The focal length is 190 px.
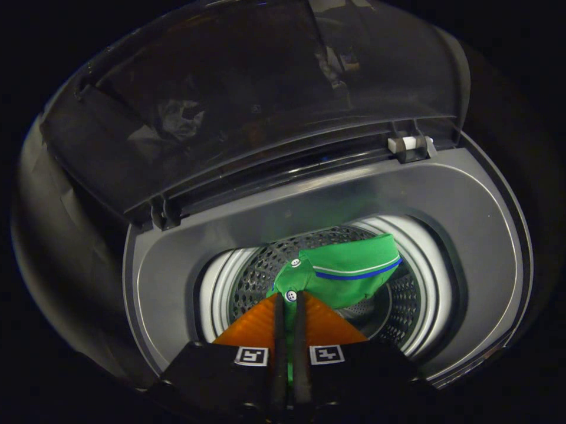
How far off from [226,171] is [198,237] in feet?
0.264

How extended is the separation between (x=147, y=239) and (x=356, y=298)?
222 mm

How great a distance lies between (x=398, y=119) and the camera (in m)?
0.124

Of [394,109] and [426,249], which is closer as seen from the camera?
[394,109]

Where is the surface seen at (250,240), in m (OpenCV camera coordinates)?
(-0.032, 0.033, 0.187)

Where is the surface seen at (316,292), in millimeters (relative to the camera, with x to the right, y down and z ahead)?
(27, 78, 144)

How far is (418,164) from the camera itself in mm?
122

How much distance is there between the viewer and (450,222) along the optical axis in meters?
0.126

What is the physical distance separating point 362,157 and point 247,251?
0.546 feet

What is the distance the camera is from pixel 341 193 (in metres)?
0.145

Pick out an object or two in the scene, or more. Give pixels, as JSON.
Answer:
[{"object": "green garment", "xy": [346, 272]}, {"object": "lid", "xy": [237, 100]}, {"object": "washing machine drum", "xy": [261, 271]}]

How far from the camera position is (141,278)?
14.4cm

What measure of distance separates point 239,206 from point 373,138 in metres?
0.136

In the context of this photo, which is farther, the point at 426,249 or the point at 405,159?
the point at 426,249

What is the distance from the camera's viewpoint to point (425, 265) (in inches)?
5.85

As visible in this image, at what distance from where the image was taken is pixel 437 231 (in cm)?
14.5

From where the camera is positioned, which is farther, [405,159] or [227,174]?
[227,174]

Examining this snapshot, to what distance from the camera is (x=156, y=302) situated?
14.3 centimetres
